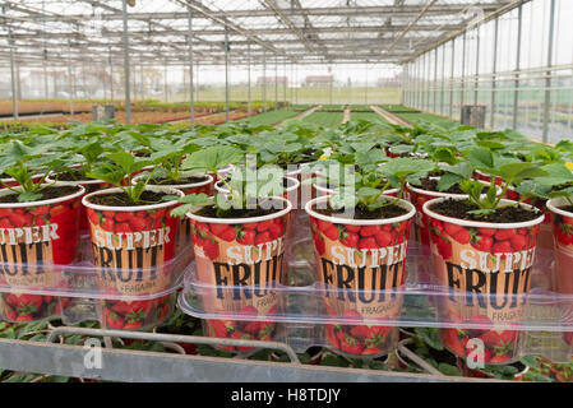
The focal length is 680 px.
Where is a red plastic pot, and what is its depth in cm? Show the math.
Position in the image: (483, 279)
Edge pixels: (477, 222), (491, 364)
Size in pixels = √((491 − 477)² + (364 − 222)²) = 143 px
Physical size ≈ 13.6 cm
Depth = focal length × physical size ÷ size in pixels = 680 × 13.6 ÷ 143 = 64.7 cm
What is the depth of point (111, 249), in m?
0.706
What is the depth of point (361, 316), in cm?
66.1
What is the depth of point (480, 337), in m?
0.655
